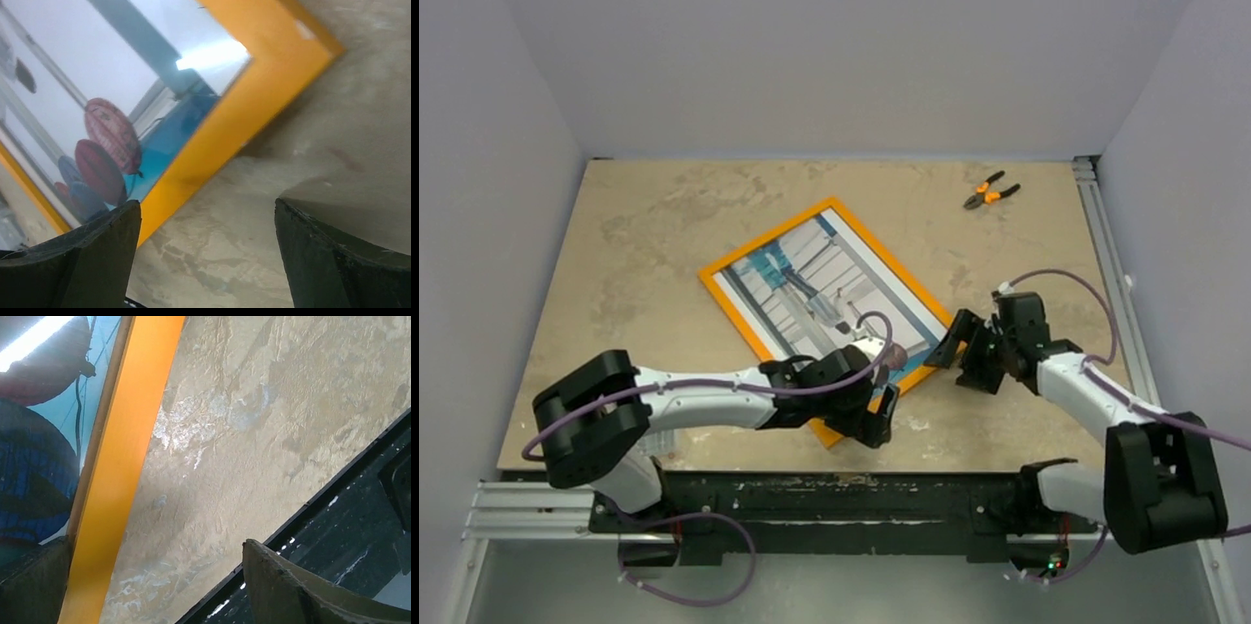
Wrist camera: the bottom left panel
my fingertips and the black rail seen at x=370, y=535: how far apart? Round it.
19 centimeters
